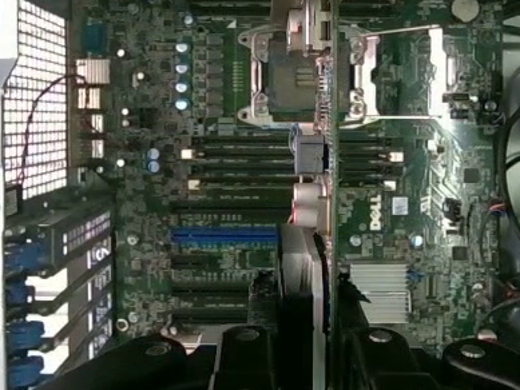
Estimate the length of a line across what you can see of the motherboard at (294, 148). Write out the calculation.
Actual size ≈ 28.5 cm
Endpoints: (97, 145), (490, 151)
Size in the image = √((490 - 97)² + (151 - 145)²) = 393 px
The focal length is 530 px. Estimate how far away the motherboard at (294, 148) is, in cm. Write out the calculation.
Depth = focal length · actual size / size in the image = 530 · 28.5 / 393 = 38.4 cm
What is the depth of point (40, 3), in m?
0.302
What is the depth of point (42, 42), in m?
0.309
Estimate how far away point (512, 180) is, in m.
0.397
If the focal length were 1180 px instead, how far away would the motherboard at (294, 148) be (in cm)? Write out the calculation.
Depth = focal length · actual size / size in the image = 1180 · 28.5 / 393 = 85.6 cm
